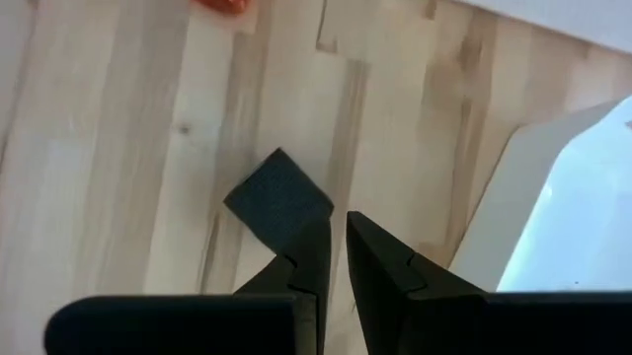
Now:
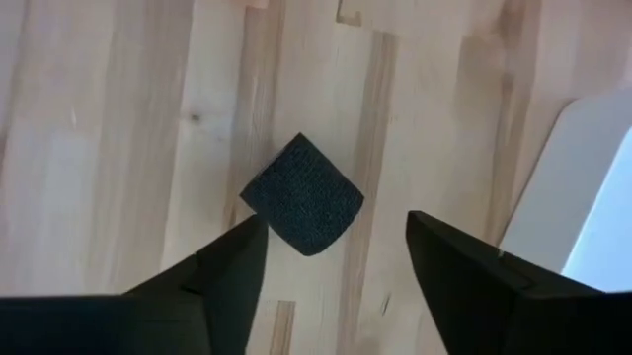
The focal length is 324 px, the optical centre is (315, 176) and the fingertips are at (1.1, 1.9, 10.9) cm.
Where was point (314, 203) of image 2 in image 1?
[288, 211]
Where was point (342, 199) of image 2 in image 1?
[313, 208]
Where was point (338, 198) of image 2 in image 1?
[310, 207]
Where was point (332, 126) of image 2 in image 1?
[309, 141]
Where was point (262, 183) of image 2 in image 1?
[243, 192]
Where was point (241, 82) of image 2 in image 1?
[228, 99]
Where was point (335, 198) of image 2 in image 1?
[307, 207]
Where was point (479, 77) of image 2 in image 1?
[441, 100]
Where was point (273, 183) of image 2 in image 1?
[253, 192]
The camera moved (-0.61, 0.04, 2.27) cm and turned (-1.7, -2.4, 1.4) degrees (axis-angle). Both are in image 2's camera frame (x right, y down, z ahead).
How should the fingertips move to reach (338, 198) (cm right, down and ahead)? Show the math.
Same point in image 1: (310, 207)
Lens distortion: small, but there's too little parallax to triangulate reliably
Estimated depth ~ 17.0 cm
Right of the camera = (x - centre x) * depth / focal length = (338 - 315) * 17.0 / 324 = 1.2 cm
Down from the camera = (y - centre y) * depth / focal length = (198 - 176) * 17.0 / 324 = 1.2 cm
Offset = (right, down, depth) - fingertips = (1.2, 1.2, 17.0) - (1.1, 1.9, 10.9) = (0.1, -0.7, 6.1) cm
Between the fingers? no
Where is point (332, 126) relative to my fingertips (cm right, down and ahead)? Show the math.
Same point in image 1: (309, 141)
Lens distortion: small
With the camera's turn undone = (309, 141) rotated by (1.7, 2.4, -1.4) degrees = (322, 131)
Parallax in x = 322 - 332 = -10 px
Pixels from centre = 322 - 315 = 7 px
Depth = (focal length * move right - pixels from centre * move ahead) / parallax = (324 * (-0.61) - 7 * 2.27) / (-10) = (-197.64 - 15.89) / (-10) = -213.53 / (-10) = 21.4 cm
Right of the camera = (x - centre x) * depth / focal length = (332 - 315) * 21.4 / 324 = 1.1 cm
Down from the camera = (y - centre y) * depth / focal length = (126 - 176) * 21.4 / 324 = -3.3 cm
Offset = (right, down, depth) - fingertips = (1.1, -3.3, 21.4) - (1.1, 1.9, 10.9) = (0.0, -5.2, 10.5) cm
Between the fingers? no
